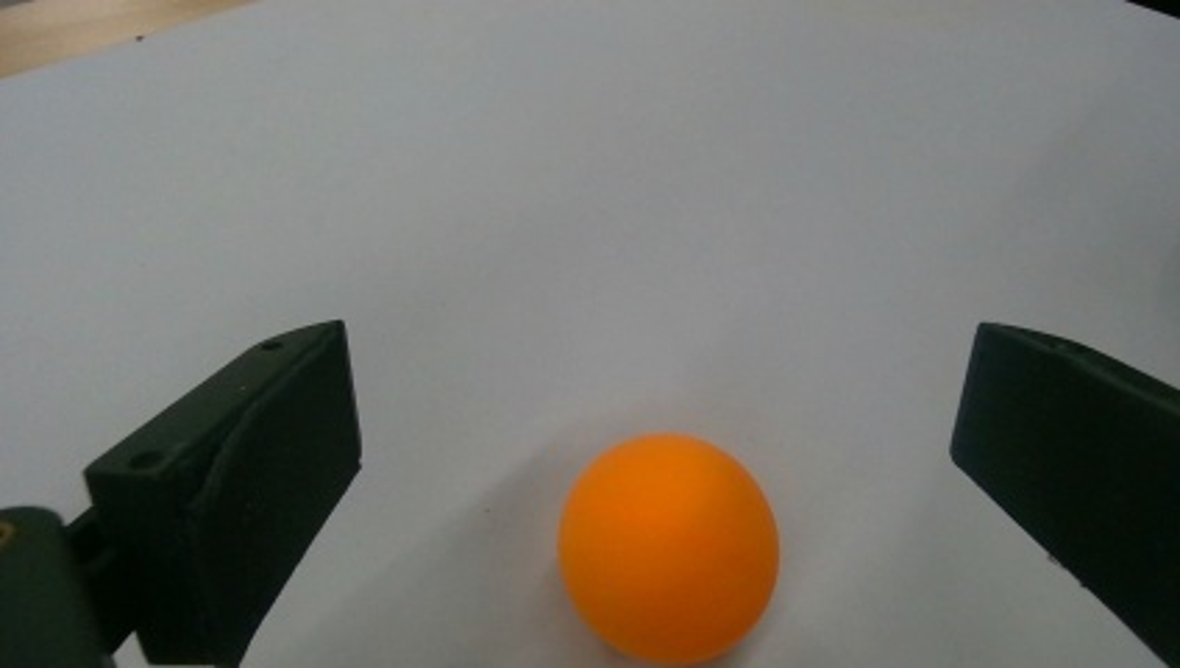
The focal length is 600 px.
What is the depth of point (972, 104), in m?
0.25
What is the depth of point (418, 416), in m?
0.15
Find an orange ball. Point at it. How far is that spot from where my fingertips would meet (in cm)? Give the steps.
Where the fingertips would meet: pixel (644, 368), depth ≈ 11.2 cm
Orange ball: pixel (669, 535), depth ≈ 9.9 cm
Forward = object depth - fingertip depth = 9.9 - 11.2 = -1.3 cm
Right of the fingertips ≈ 0.3 cm
Down from the fingertips ≈ 2.7 cm
Total distance = sqrt(forward^2 + right^2 + down^2) = sqrt((-1.3)^2 + 0.3^2 + 2.7^2) = 3.0 cm
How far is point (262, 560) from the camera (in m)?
0.07
